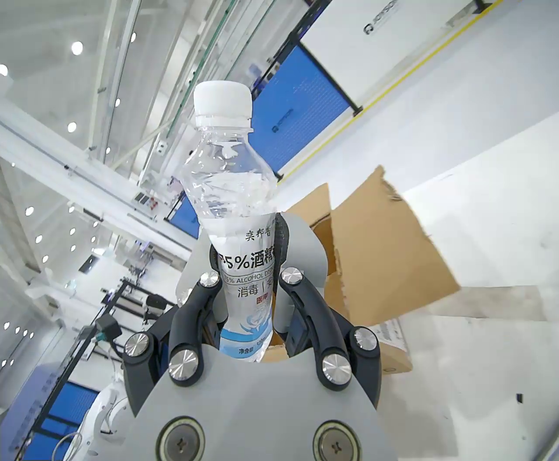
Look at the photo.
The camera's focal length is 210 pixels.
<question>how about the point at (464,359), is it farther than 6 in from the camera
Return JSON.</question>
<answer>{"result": true}</answer>
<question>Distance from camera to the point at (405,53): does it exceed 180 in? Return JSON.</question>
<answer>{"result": false}</answer>
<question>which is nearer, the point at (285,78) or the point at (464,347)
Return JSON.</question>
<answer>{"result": "point at (464,347)"}</answer>
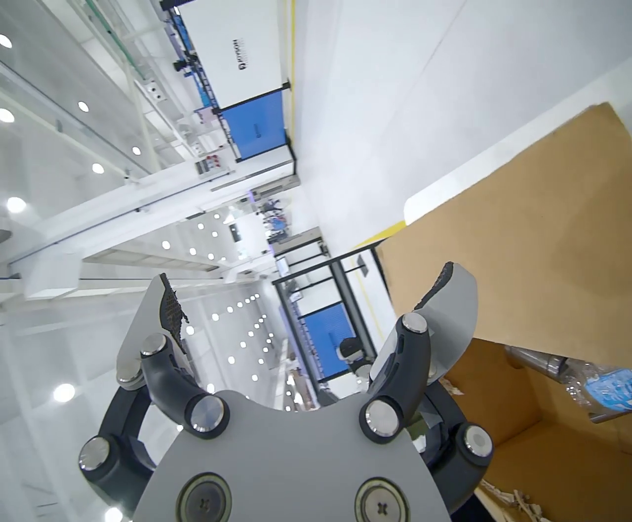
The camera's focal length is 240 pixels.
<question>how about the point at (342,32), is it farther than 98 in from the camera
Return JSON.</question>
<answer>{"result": false}</answer>
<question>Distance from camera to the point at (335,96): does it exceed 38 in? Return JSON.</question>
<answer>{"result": true}</answer>
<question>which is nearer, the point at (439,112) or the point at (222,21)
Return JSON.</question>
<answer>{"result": "point at (439,112)"}</answer>
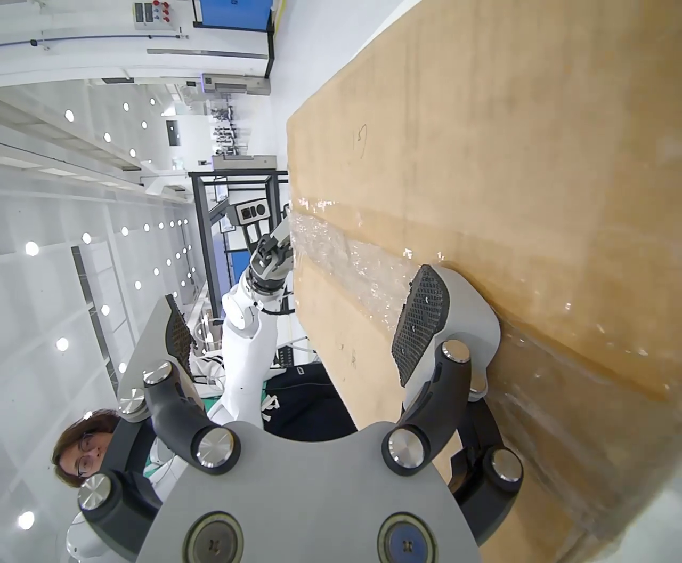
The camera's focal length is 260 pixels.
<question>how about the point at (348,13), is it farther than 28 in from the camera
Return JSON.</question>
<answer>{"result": true}</answer>
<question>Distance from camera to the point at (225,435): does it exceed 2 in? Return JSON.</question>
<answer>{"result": true}</answer>
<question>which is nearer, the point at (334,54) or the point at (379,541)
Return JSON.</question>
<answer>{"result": "point at (379,541)"}</answer>
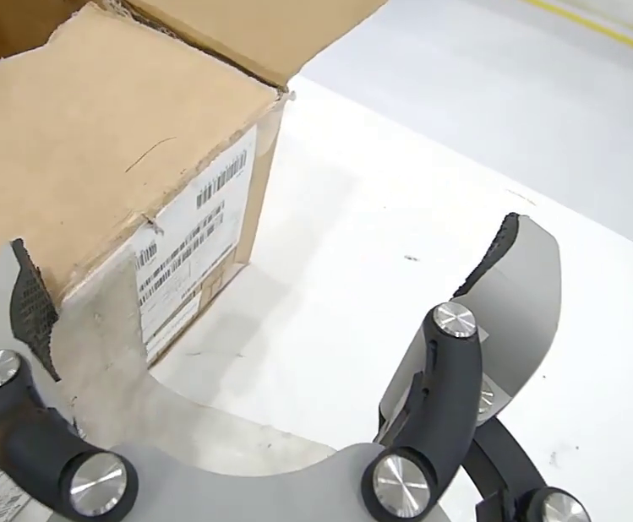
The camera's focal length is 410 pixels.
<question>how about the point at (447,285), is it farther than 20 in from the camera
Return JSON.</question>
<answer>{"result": false}</answer>
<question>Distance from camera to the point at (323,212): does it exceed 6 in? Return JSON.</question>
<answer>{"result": true}</answer>
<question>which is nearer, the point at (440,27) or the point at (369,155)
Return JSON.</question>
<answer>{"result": "point at (369,155)"}</answer>
